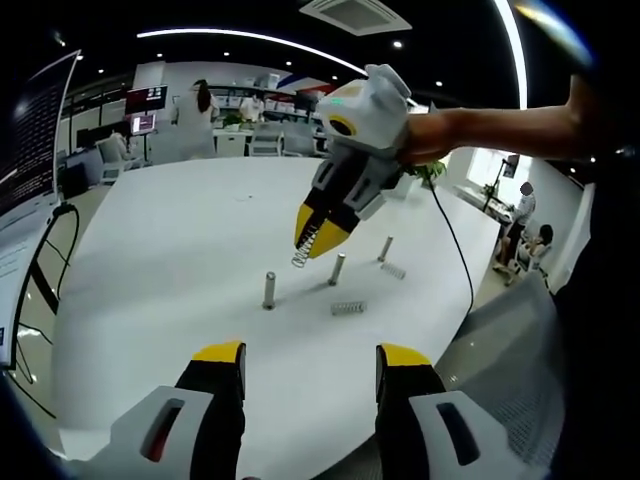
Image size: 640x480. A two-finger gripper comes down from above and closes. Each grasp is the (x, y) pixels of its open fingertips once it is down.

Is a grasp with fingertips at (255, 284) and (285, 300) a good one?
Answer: Yes

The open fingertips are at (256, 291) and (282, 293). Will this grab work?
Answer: Yes

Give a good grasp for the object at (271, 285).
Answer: [[253, 290], [285, 293]]

